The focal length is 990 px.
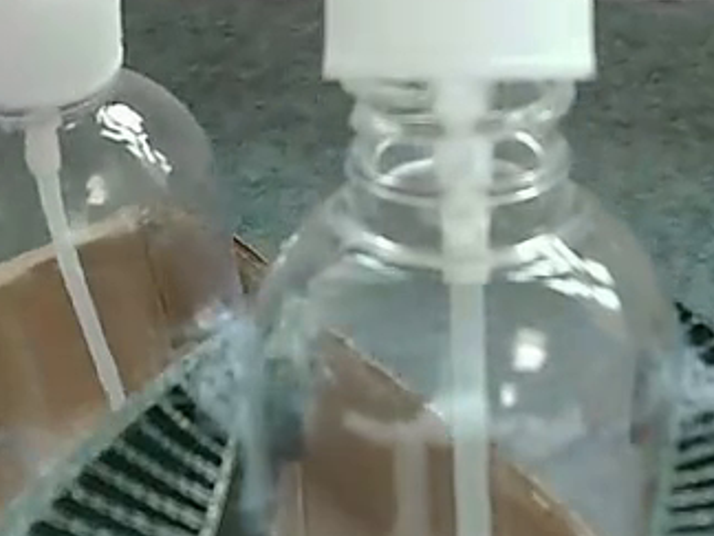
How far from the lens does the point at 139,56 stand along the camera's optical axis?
1.118ft

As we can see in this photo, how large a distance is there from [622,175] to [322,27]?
0.128 metres

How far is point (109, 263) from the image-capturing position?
0.137 metres

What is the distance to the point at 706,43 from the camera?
0.327 meters

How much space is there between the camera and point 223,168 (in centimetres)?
28.7

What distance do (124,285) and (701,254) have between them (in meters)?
0.161

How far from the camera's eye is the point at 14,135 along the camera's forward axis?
0.124 metres

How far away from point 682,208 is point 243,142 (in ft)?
0.417

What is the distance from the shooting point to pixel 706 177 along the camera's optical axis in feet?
0.895

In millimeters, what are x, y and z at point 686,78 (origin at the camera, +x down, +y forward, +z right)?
(-60, 311, 104)

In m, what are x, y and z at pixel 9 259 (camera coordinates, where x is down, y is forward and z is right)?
(-0.001, 0.134, -0.046)

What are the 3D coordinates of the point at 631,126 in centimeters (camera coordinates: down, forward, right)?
(-4.2, 29.3, 8.2)

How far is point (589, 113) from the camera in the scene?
29.9 centimetres

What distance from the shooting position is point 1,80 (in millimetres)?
117

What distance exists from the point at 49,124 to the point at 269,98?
19.7cm

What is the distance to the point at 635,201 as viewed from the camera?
266 millimetres
